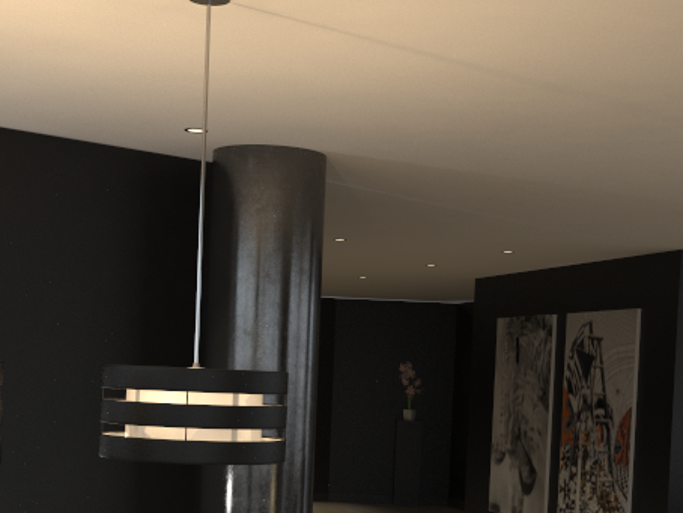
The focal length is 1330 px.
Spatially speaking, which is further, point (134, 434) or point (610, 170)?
point (610, 170)

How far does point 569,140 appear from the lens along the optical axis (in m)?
5.90

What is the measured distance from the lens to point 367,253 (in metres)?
11.4

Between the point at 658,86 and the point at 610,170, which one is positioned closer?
the point at 658,86

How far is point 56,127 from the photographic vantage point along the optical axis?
6068mm

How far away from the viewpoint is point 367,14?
4037 mm

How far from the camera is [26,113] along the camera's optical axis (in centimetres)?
578

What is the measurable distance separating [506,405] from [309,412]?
6516 mm

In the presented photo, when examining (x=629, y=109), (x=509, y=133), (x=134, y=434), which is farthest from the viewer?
(x=509, y=133)

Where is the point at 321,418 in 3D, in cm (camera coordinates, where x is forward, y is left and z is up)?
(1763, 27, -217)

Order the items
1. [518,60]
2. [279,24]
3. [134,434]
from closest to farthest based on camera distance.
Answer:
[134,434], [279,24], [518,60]

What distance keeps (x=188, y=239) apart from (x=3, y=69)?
1931 millimetres

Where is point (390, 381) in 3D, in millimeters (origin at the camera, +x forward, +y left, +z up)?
(17738, -655, -1670)

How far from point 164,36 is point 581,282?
7.60m

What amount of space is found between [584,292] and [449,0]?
308 inches

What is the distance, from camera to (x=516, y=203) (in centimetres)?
797

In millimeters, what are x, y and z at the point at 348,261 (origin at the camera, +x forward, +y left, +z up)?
(12227, -61, -49)

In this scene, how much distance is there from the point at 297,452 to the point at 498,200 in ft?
7.65

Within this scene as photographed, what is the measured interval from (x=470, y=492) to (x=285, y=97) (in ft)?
28.6

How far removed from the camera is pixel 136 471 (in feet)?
21.2

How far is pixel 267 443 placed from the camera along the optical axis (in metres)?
3.66

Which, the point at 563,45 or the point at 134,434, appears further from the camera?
the point at 563,45

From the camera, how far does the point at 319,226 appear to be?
6443mm
